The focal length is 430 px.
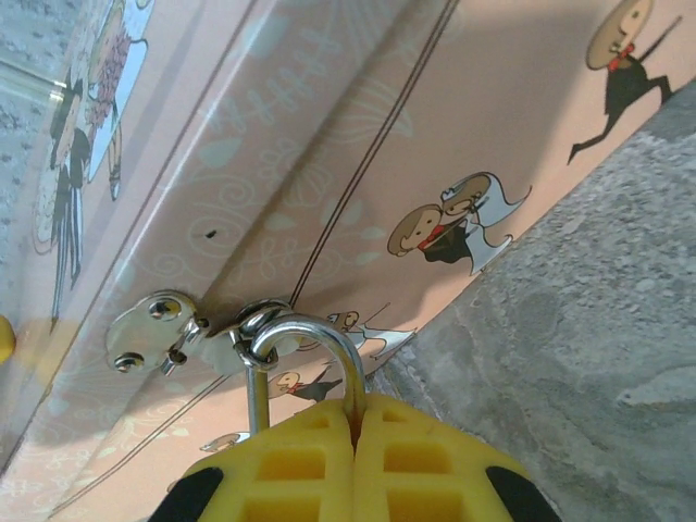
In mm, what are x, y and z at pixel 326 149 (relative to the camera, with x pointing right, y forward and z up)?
(-4, 66, 17)

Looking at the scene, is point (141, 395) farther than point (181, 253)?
Yes

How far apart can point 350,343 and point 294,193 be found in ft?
0.10

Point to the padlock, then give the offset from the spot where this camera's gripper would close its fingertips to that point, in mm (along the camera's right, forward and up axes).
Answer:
(310, 332), offset (-9, -12, 22)

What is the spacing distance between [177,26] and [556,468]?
0.12 metres

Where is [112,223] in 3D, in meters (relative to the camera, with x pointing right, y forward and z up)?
(-0.042, 0.074, 0.007)

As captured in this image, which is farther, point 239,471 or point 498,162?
point 498,162

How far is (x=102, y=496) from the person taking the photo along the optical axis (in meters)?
0.12

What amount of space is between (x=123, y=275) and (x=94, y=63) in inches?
3.84

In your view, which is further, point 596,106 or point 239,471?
point 596,106

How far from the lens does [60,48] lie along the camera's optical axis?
57.5 centimetres

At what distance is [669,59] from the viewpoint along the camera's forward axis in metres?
0.08

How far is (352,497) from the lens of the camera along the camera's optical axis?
58mm

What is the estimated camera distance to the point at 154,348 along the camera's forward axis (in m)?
0.08

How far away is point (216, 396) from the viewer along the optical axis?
10.4cm

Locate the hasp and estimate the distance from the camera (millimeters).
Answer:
(163, 326), 73 millimeters

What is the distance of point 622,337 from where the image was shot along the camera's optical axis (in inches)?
3.50

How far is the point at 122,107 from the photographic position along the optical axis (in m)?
0.09

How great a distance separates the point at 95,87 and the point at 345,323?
97 mm
